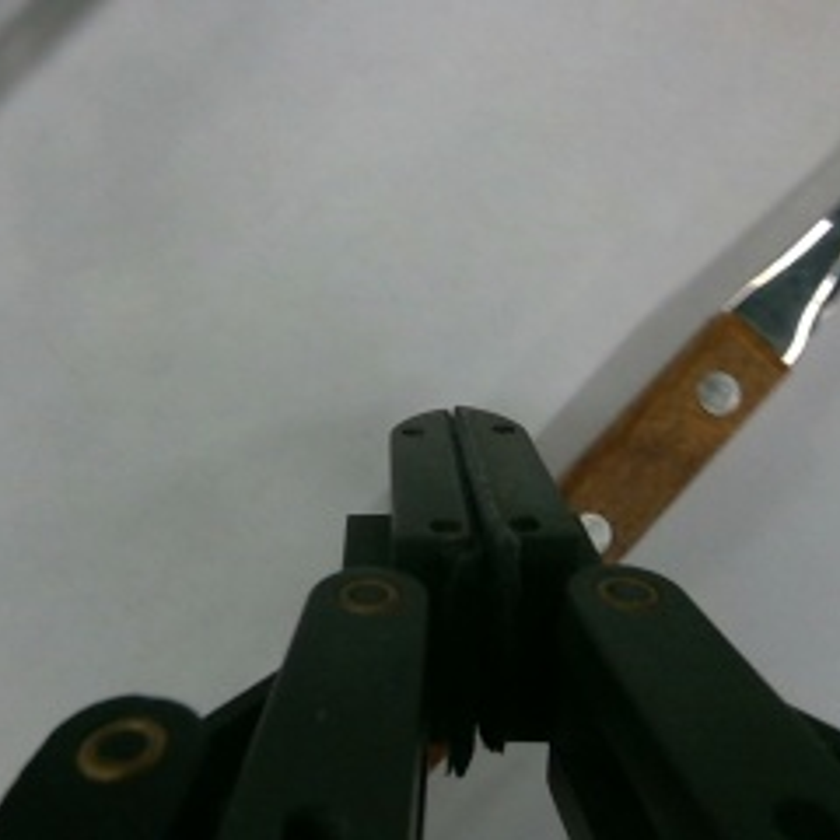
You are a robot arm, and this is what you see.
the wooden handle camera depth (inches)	4
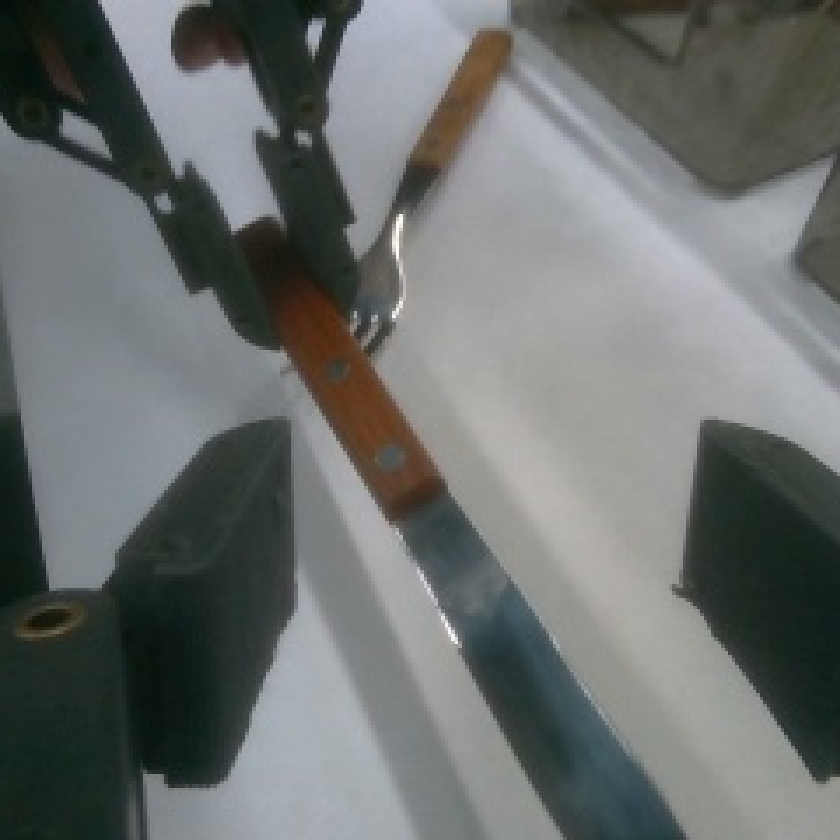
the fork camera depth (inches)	10
